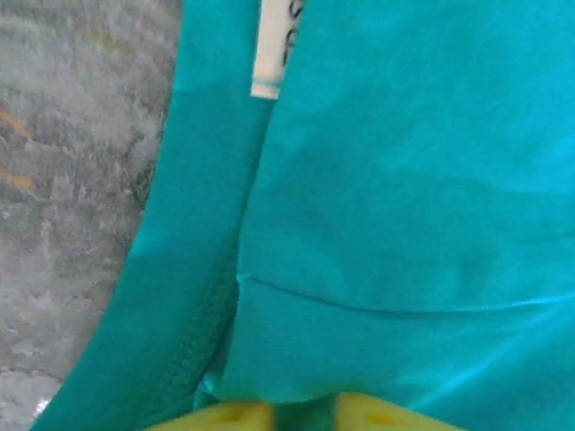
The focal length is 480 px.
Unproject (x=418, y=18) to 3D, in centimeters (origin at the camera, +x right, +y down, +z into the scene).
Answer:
(2.3, -3.4, 8.5)

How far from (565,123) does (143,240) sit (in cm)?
8.2

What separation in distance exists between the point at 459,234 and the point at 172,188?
0.05 meters

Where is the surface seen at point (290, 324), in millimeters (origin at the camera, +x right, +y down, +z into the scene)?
(1, 20, 86)

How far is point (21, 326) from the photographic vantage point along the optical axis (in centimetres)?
8.8

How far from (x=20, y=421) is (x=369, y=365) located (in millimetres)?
68

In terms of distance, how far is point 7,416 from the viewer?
0.09 metres

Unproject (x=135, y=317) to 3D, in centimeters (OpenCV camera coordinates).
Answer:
(-2.7, 1.8, 8.5)

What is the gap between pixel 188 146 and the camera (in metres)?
0.09

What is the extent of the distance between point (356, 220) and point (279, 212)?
14 millimetres

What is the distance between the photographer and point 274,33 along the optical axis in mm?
84

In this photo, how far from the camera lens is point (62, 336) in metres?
0.09

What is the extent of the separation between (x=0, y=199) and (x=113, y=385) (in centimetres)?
3.8

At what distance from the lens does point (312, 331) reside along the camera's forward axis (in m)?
0.09

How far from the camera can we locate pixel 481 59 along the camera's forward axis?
3.39 inches

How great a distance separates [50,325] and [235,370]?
1.42 inches

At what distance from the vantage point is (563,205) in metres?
0.09

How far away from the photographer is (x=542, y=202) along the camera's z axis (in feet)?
0.30
